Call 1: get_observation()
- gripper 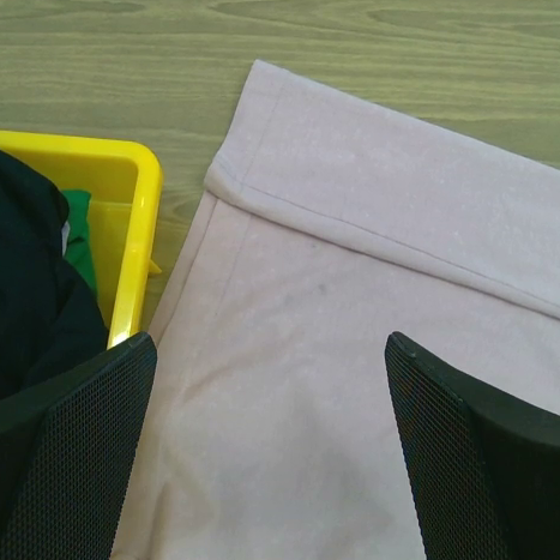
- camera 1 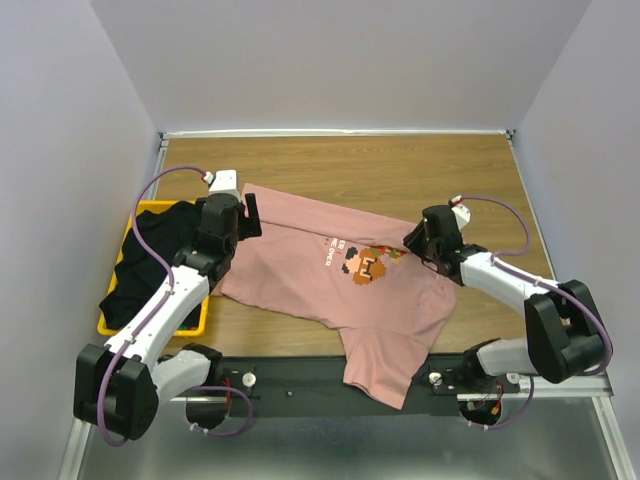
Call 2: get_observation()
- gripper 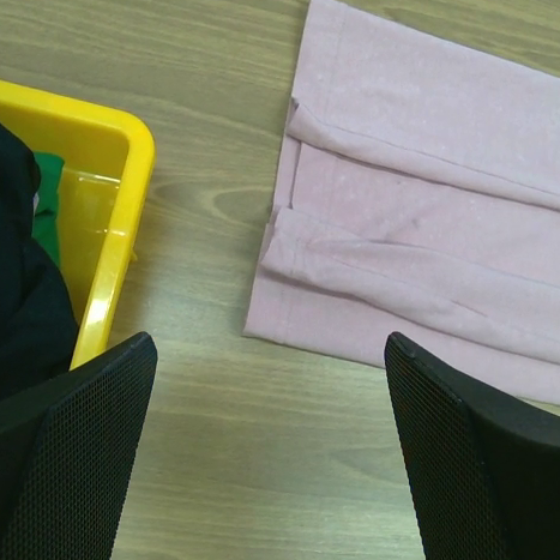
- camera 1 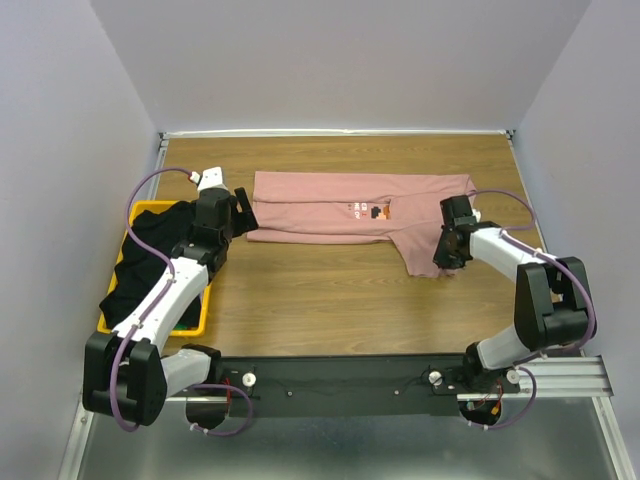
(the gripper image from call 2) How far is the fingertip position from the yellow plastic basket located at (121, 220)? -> The yellow plastic basket located at (121, 220) lies roughly 4.4 in from the fingertips.
